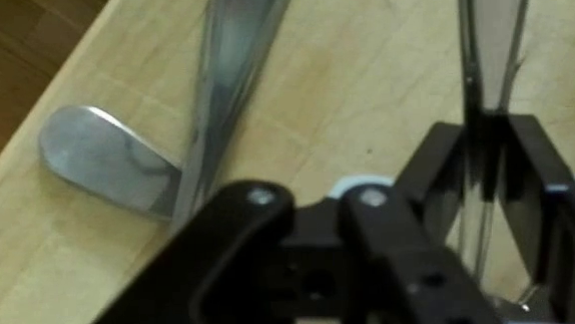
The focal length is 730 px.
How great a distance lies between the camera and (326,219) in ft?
0.395

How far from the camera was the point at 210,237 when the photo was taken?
115 mm

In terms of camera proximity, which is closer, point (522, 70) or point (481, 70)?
point (481, 70)

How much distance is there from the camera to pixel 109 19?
195 mm

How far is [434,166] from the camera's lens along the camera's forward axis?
0.143 meters

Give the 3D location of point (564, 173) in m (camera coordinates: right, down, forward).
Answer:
(0.051, 0.002, 0.134)

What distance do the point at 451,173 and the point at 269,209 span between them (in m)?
0.041

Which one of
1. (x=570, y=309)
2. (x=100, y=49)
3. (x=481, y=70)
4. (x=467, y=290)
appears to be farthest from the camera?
(x=100, y=49)

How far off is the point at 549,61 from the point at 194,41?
102mm

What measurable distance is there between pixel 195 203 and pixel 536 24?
0.109 meters

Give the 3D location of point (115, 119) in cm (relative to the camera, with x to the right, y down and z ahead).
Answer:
(-4.6, -1.2, 19.9)

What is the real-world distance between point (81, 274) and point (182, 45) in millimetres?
68

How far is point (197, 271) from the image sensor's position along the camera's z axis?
10.8cm

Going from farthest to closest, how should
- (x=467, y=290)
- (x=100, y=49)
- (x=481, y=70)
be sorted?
(x=100, y=49) > (x=481, y=70) > (x=467, y=290)

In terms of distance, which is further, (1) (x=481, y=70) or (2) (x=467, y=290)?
(1) (x=481, y=70)

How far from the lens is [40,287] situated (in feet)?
0.678

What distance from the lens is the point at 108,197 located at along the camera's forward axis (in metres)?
0.202

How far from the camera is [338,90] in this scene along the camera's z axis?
0.670ft

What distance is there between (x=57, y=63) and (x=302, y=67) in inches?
36.93

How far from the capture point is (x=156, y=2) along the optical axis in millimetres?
195

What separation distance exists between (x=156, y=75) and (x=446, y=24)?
8.2cm

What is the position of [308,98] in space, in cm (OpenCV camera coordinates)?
(0.6, -1.8, 20.4)
